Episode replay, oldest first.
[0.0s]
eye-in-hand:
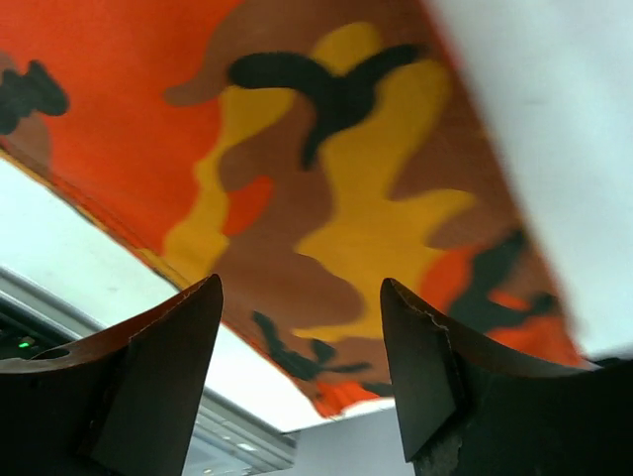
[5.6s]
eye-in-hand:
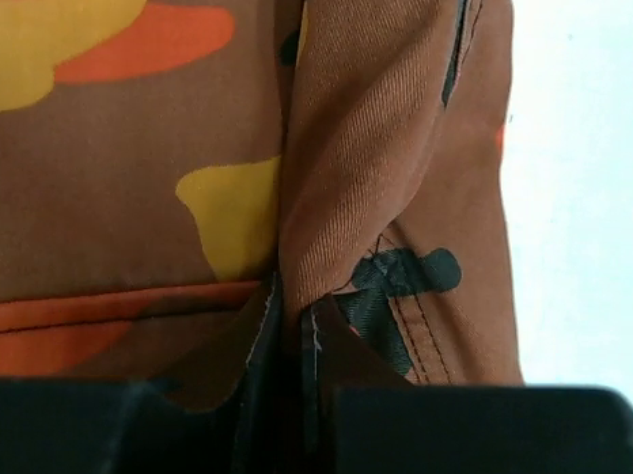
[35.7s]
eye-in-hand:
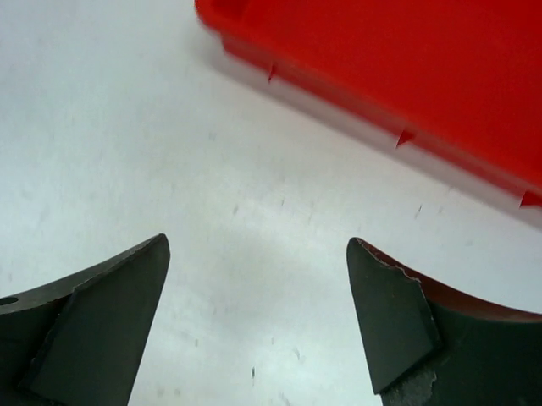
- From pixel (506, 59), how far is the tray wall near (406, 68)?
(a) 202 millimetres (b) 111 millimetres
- b
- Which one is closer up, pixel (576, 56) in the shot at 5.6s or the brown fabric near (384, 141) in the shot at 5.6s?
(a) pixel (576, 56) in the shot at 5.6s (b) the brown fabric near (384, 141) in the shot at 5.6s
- b
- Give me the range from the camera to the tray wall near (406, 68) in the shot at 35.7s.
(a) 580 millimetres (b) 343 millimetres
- b
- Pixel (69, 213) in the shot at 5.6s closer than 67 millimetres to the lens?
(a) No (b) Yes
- a
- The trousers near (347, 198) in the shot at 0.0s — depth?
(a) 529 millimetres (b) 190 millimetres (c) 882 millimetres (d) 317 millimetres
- b
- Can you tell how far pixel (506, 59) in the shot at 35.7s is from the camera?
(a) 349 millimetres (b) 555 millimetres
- a
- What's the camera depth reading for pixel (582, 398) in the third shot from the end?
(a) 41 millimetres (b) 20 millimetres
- a
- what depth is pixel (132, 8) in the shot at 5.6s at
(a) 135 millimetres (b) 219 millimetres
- a
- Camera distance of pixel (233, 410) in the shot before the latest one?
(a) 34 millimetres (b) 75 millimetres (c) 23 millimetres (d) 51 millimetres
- b
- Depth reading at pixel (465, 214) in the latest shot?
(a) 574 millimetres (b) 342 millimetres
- b
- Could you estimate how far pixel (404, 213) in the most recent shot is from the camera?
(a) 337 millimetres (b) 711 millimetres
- a
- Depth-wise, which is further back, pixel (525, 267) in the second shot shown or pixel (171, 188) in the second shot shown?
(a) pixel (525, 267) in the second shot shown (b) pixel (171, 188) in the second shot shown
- a
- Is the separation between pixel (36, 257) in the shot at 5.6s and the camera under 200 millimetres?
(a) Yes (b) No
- a
